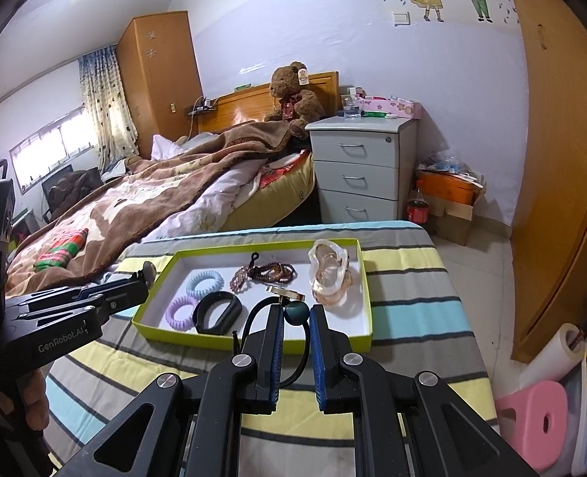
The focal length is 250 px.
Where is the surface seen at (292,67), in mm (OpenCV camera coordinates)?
(-4, -871, 1028)

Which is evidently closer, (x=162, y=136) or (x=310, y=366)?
(x=310, y=366)

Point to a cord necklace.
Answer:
(291,302)

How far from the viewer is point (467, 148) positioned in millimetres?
964

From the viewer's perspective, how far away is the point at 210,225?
72.7 centimetres

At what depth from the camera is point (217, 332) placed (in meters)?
0.242

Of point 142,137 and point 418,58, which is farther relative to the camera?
point 142,137

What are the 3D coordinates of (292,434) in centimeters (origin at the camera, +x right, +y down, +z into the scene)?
(-0.1, 16.1, 15.5)

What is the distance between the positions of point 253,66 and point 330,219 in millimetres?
1340

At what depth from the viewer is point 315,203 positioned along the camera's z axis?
4.062ft

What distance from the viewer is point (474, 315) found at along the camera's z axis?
70.2 cm

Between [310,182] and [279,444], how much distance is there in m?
1.047

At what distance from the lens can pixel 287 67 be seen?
1041 millimetres

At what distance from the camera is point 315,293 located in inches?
10.06

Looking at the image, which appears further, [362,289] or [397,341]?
[362,289]

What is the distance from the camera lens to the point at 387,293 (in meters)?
0.269

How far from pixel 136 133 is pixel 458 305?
2.938 metres

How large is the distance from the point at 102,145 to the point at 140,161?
0.824m
